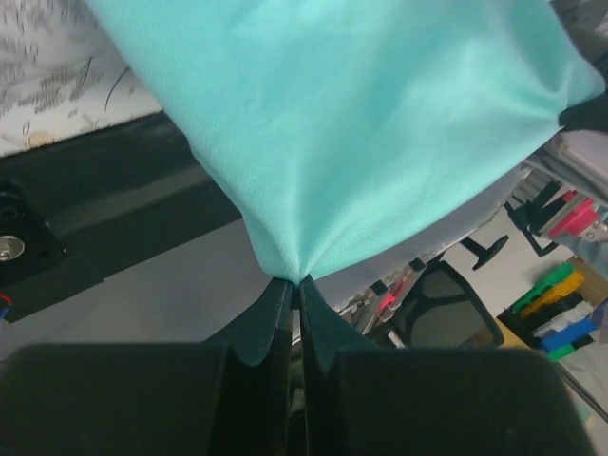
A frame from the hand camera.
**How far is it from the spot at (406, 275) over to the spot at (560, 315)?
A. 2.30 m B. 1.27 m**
A.

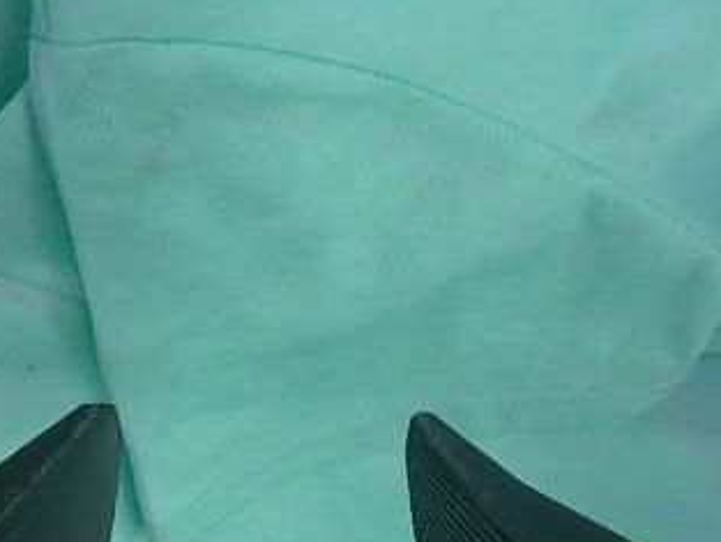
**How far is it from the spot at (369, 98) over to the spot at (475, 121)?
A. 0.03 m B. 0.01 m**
A.

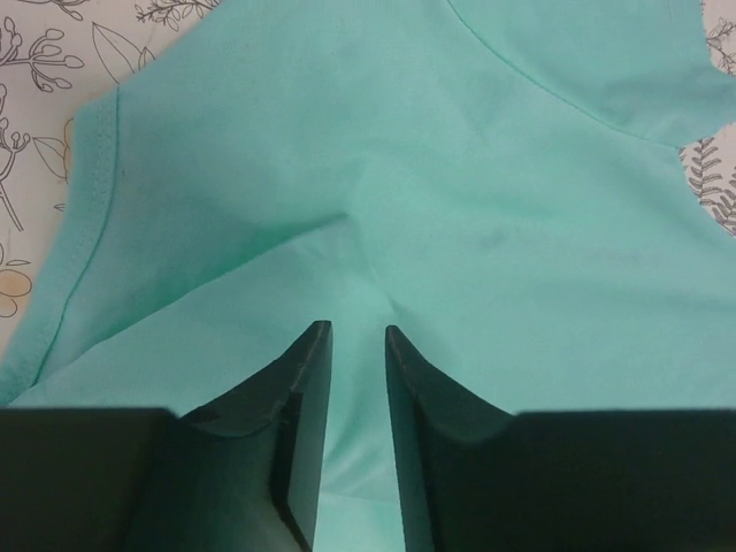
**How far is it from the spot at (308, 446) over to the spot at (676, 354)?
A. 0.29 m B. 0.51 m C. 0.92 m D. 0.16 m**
A.

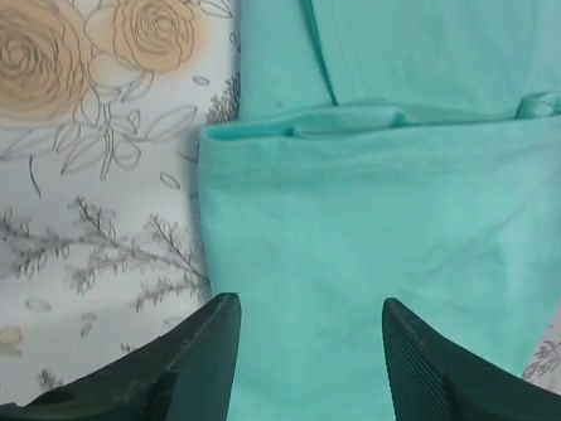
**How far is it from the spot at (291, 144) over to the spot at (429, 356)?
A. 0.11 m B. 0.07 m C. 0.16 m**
A.

